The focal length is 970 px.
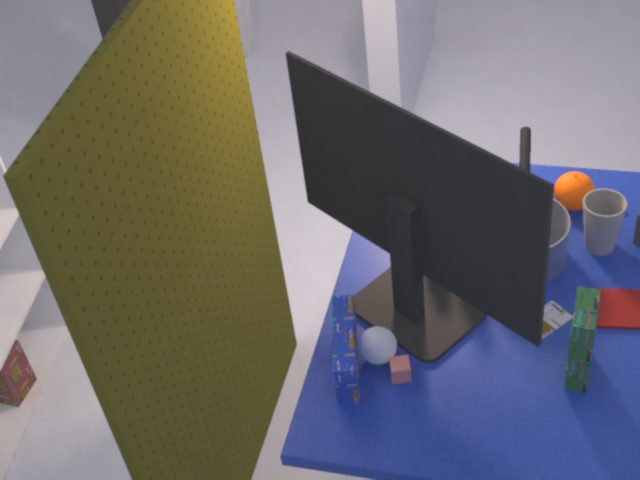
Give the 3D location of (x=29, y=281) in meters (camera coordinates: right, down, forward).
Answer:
(-0.800, 0.114, 2.668)

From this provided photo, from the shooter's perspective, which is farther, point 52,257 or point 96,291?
point 96,291

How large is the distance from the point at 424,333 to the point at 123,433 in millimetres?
557

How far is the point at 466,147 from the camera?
1.421m

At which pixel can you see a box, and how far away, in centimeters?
(582,339), 154.0 centimeters

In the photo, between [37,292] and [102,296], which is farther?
[37,292]

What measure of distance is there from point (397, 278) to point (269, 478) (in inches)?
35.65

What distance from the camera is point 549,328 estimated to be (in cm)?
173.7

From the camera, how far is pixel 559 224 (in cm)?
185.9

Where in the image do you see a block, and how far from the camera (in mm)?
(400, 369), 1664 mm

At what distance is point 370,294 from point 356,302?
0.032m

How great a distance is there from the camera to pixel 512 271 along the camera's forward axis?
1.503 meters

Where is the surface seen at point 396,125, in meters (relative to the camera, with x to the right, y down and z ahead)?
(0.120, -0.180, 1.522)

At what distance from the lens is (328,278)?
2898mm

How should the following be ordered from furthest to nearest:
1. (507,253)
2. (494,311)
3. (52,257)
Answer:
(494,311)
(507,253)
(52,257)

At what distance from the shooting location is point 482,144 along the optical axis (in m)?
3.284

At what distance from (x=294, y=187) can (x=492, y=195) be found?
182.1 cm

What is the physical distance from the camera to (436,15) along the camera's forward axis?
391.3cm

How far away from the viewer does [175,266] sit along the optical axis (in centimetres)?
181.6
